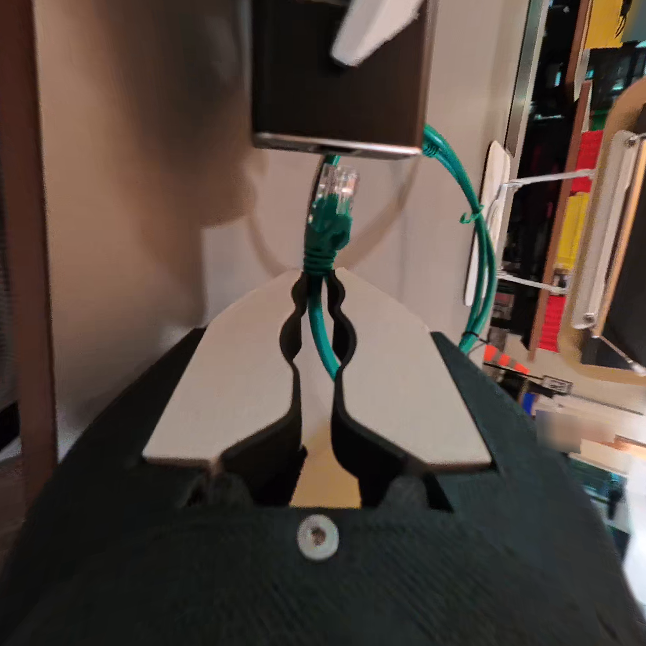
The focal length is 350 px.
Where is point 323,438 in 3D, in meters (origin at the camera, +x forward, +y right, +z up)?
(0.242, 0.000, -0.075)

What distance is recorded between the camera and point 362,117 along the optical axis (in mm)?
95

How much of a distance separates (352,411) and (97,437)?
0.163 feet

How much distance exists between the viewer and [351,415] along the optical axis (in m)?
0.075

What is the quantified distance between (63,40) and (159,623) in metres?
0.122

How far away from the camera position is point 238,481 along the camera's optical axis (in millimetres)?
63

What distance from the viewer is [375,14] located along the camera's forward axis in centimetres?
8.0

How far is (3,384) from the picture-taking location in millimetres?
181

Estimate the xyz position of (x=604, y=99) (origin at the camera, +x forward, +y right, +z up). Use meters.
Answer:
(2.560, 2.137, 1.709)

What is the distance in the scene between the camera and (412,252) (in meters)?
0.303

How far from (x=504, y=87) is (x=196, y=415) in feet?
1.851

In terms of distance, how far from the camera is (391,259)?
0.886 feet

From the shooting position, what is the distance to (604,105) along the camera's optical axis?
2515 mm

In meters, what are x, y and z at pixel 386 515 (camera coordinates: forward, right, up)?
(0.056, 0.009, -0.028)

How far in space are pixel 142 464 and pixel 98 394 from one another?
0.198 ft

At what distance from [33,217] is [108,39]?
0.052m

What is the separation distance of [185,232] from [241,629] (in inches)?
4.36

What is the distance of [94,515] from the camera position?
0.058 meters
